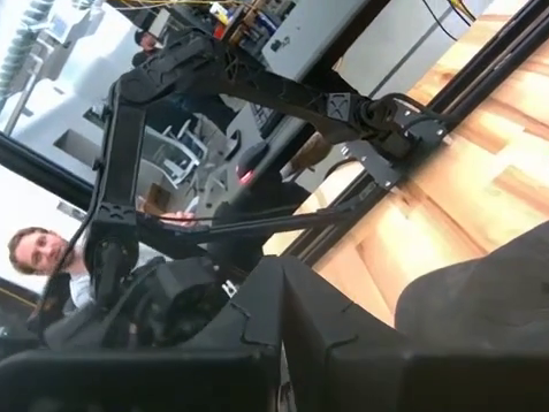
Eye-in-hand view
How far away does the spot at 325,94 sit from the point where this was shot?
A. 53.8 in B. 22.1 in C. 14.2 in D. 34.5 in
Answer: B
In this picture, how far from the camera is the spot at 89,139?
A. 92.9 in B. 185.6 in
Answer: B
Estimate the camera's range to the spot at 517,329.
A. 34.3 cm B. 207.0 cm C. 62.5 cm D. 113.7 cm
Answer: A
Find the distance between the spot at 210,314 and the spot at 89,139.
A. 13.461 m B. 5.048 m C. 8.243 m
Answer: B
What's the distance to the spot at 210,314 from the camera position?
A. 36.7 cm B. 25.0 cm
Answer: A
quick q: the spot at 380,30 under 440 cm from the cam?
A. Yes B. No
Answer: A
